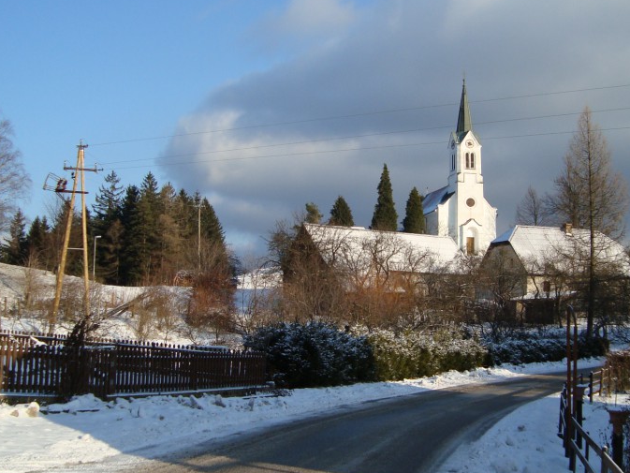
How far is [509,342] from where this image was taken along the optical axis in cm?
4003

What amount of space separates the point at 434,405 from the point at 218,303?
79.4 ft

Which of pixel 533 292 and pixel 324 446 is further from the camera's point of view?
pixel 533 292

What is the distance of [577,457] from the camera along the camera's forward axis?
452 inches

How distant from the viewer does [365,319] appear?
32.7m

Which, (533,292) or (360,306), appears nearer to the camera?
(360,306)

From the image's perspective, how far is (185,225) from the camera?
76.8 m

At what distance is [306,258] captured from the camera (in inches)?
1774

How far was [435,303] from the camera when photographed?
42.8 meters

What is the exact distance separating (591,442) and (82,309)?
34.5 meters

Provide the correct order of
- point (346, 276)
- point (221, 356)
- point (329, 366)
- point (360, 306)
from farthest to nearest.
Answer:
point (346, 276), point (360, 306), point (329, 366), point (221, 356)

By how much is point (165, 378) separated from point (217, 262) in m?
36.6

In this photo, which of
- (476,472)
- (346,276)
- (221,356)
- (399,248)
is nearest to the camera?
(476,472)

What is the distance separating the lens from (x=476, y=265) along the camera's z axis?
5244 centimetres

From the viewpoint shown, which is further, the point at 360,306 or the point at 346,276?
the point at 346,276

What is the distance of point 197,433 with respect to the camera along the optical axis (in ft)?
42.6

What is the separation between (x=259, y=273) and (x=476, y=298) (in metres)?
16.1

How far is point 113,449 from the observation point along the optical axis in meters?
10.9

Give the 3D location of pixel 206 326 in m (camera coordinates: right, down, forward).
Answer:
(-6.46, 5.38, 39.97)

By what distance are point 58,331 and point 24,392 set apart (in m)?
19.9

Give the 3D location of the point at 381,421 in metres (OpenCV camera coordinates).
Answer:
(1.56, 4.33, 15.38)

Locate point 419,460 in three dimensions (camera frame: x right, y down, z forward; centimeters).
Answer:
(178, 379, 1112)

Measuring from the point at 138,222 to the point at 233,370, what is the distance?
165ft
